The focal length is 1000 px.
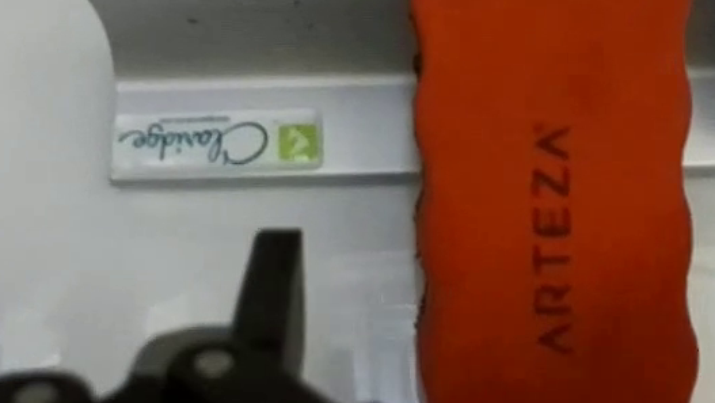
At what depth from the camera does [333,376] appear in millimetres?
239

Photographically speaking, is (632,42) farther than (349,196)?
No

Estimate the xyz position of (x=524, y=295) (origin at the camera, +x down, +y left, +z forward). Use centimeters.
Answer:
(1.7, -3.1, 18.7)

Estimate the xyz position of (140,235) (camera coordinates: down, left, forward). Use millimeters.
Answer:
(8, 53, 247)

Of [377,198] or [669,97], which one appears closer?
[669,97]

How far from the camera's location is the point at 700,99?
240 mm

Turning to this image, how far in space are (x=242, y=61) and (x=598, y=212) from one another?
0.305 feet

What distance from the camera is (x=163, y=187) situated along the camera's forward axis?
0.249 meters

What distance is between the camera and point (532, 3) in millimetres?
195

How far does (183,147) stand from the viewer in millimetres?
240

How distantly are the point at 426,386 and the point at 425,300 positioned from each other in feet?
0.053

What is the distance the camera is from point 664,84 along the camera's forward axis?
0.191 m

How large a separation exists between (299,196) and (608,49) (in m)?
0.088

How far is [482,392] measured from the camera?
0.607ft

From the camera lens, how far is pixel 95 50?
257mm

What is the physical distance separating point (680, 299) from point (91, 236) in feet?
0.461

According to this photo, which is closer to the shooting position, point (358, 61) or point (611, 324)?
point (611, 324)

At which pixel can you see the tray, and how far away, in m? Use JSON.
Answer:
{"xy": [265, 29], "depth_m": 0.220}
